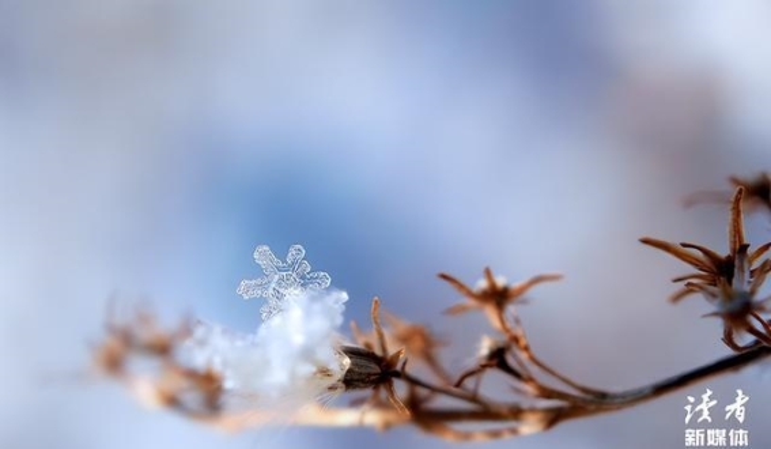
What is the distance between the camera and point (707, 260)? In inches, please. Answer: It's about 1.5 inches away.
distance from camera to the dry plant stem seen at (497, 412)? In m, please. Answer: 0.041 metres.
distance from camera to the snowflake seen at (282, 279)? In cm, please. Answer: Approximately 4.2 centimetres.
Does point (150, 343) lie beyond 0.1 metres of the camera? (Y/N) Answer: N
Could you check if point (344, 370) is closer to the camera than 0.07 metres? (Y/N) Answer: Y
